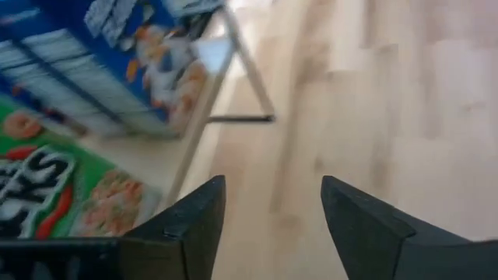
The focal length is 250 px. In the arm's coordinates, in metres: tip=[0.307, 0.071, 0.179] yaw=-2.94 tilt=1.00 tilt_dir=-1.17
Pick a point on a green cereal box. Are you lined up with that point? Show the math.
Green cereal box: pixel (70, 197)
Spot straight below the gripper: (317, 263)
Gap right in the image ~ -0.102 m
Gap up in the image ~ 0.004 m
Image right, in the arm's axes = (cos(yaw), sin(yaw)) = (cos(-2.94), sin(-2.94)) = (-0.980, -0.200)
Image up, in the arm's axes = (-sin(yaw), cos(yaw)) = (0.200, -0.980)
Move = gap right * image right + gap up * image up = -0.102 * (-0.980, -0.200) + 0.004 * (0.200, -0.980) = (0.101, 0.016) m
Target = tip + move = (0.307, 0.071) + (0.101, 0.016) = (0.408, 0.087) m
Length of the move = sqrt(0.101**2 + 0.016**2) = 0.102 m
Lined up (within 0.02 m)? 0.102 >= 0.02, so no
